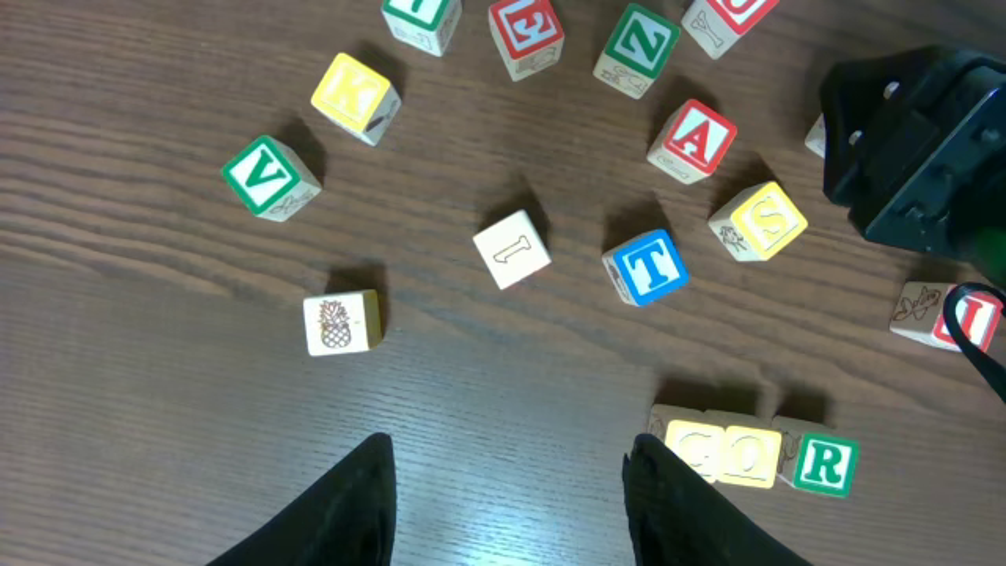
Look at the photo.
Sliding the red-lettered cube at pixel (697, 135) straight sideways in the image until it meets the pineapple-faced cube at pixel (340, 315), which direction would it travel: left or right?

Left

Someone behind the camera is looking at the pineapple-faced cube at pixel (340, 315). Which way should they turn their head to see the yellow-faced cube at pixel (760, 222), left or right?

Right

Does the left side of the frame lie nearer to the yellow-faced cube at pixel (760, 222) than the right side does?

No

